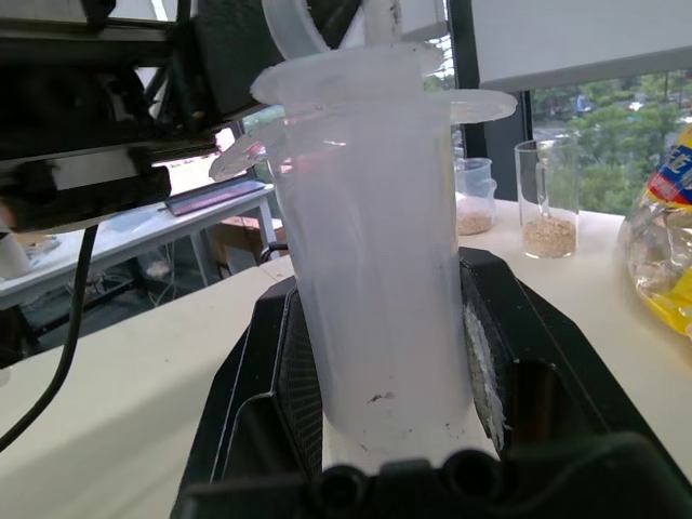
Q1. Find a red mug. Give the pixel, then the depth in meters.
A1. This photo doesn't show any red mug.

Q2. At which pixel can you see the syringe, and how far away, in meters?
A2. (374, 249), 0.073 m

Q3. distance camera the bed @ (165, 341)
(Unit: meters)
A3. I can't see the bed here.

